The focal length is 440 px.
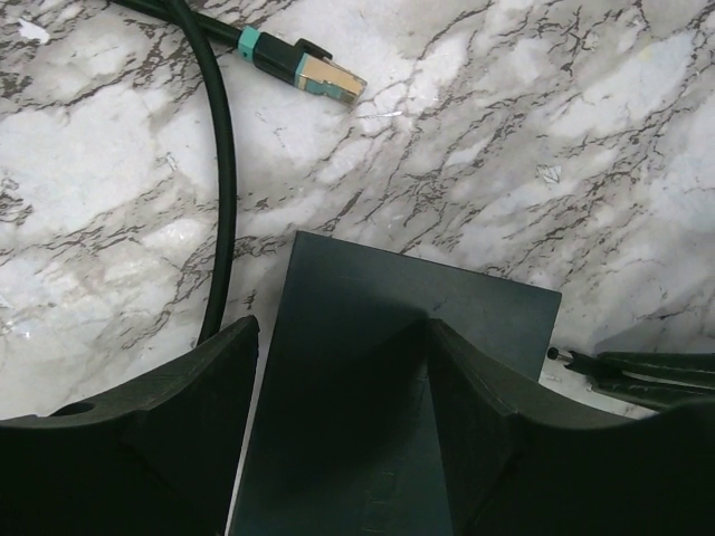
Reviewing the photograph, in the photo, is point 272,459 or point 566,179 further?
point 566,179

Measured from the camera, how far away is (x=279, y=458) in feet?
0.485

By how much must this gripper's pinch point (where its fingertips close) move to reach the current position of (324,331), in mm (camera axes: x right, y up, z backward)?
(-5, 0, 4)

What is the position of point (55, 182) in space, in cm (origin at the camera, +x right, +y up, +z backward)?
(-10.5, 3.1, -14.8)

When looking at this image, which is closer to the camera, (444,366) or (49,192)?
(444,366)

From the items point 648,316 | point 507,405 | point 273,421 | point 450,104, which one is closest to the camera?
point 507,405

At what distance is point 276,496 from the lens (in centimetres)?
14.9

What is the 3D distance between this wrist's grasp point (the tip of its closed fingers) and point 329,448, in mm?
42

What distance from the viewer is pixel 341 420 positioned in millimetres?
150

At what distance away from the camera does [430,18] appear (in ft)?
0.539

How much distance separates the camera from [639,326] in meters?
0.198

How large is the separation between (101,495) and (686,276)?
0.767ft

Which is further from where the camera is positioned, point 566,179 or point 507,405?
point 566,179

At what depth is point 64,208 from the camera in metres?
0.149

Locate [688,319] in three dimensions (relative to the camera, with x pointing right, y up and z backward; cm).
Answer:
(15.3, -2.2, -20.2)

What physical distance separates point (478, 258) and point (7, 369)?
17.9 centimetres

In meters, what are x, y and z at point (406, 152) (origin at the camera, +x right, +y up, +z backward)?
(0.017, 0.047, -0.169)

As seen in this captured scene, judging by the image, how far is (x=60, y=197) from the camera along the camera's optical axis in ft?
0.488

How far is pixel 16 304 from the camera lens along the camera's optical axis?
15.0 centimetres

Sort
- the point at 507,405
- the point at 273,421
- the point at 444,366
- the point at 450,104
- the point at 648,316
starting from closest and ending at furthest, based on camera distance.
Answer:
the point at 507,405 → the point at 444,366 → the point at 273,421 → the point at 450,104 → the point at 648,316

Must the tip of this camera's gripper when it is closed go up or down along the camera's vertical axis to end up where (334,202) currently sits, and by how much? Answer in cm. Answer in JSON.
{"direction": "up", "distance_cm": 4.6}

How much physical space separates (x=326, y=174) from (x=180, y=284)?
0.220ft

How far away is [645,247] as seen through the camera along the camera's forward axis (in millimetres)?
193

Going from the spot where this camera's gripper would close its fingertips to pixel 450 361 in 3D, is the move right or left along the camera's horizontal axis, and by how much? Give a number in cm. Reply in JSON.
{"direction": "right", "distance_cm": 2.9}

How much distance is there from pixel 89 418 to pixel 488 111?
16.5 centimetres

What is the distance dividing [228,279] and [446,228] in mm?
86

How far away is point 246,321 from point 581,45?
0.560ft
